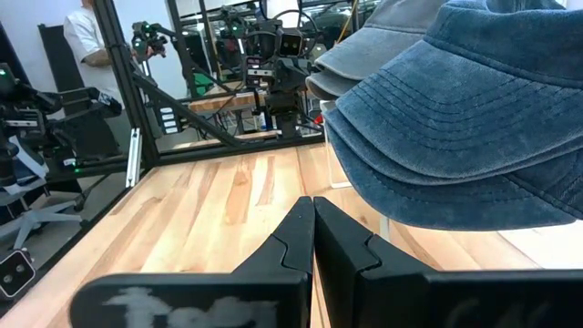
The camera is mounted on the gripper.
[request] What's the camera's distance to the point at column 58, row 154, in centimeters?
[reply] Its depth is about 76.7 centimeters.
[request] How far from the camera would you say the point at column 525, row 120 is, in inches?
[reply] It's roughly 6.1 inches from the lens.
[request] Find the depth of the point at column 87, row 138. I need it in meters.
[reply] Maybe 0.782 meters.
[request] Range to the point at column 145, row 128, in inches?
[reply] 29.3 inches.
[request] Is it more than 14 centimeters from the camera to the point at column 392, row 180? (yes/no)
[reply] yes
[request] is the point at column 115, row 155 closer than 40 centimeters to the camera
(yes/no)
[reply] no
